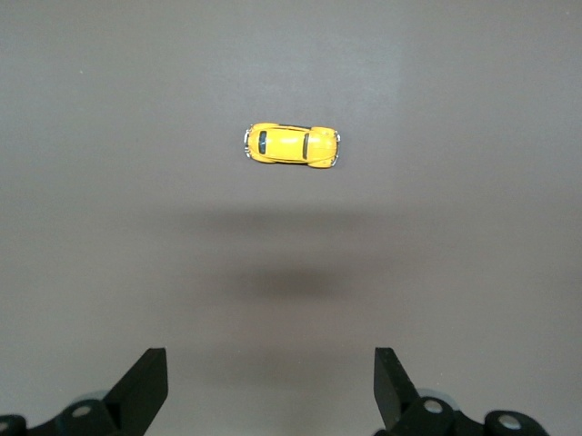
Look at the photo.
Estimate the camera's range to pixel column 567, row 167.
Somewhere near 43.3 cm.
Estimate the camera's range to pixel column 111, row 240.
Somewhere near 45.9 cm.
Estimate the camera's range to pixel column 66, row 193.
Somewhere near 44.5 cm.
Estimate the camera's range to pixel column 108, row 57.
Somewhere near 40.9 cm.
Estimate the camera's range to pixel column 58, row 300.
Somewhere near 47.9 cm.
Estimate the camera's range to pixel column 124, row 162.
Somewhere near 43.7 cm.
